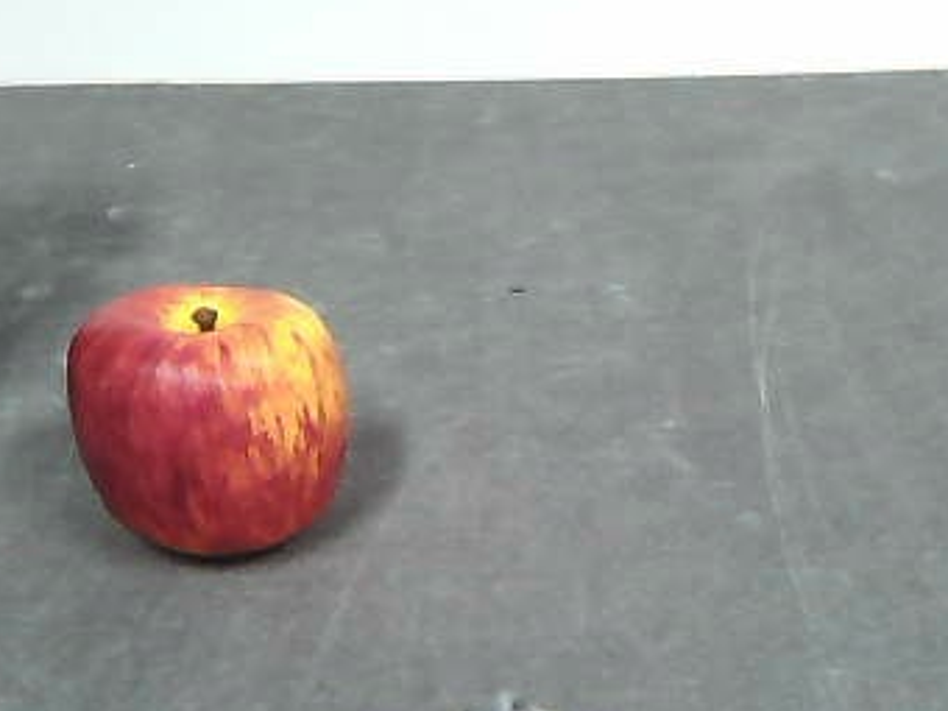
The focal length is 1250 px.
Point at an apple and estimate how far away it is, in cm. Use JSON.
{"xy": [207, 391], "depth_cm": 31.1}
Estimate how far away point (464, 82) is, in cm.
72.4
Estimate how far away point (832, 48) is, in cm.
72.9
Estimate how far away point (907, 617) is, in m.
0.33
